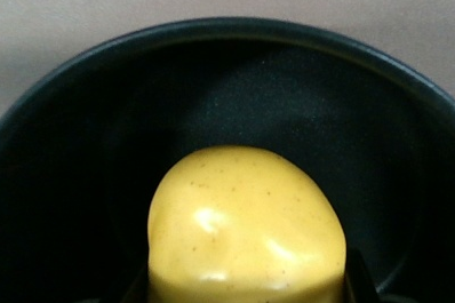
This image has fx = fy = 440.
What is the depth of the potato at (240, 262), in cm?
13.9
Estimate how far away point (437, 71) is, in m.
0.19
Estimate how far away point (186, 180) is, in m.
0.14
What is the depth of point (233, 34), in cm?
10.5
